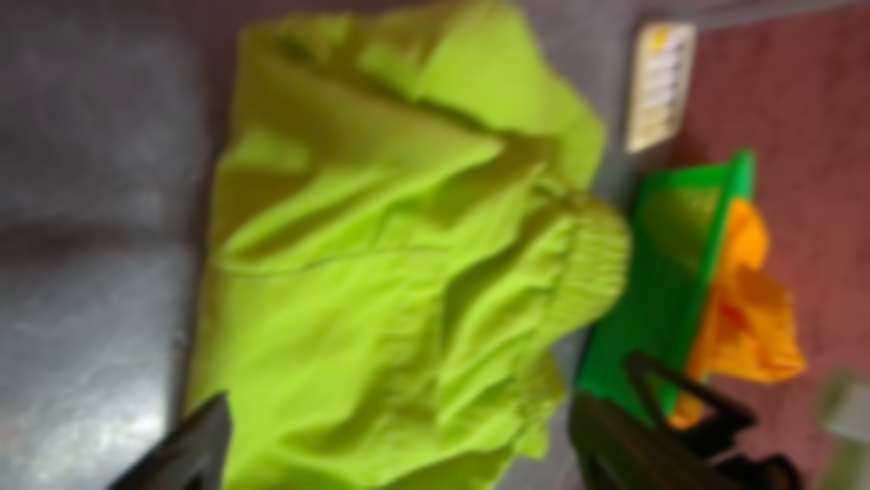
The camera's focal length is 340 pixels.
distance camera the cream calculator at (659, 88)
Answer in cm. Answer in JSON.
{"value_cm": 38.0}

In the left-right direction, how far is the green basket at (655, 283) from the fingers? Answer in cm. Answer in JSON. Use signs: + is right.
{"right_cm": 29.8}

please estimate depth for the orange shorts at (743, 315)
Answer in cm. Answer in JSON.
{"value_cm": 34.2}

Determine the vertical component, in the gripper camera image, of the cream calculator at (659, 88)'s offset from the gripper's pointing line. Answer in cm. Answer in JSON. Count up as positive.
{"up_cm": 3.7}

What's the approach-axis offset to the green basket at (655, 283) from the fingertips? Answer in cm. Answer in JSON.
{"value_cm": 25.4}

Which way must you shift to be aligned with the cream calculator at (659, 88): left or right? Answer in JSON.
{"value": "right"}

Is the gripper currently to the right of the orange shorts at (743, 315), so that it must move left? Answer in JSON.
{"value": false}

